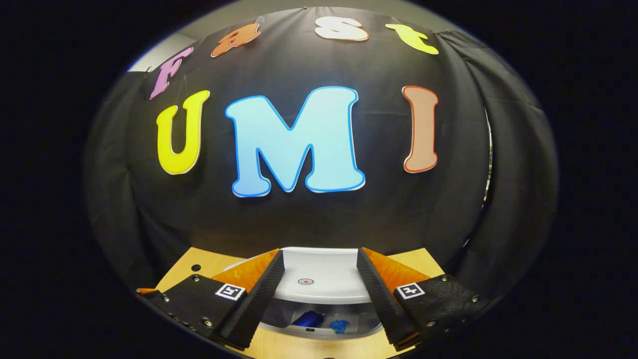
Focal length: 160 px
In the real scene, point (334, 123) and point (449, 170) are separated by 0.45 m, point to point.
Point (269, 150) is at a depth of 0.39 m.
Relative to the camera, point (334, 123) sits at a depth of 0.37 m.
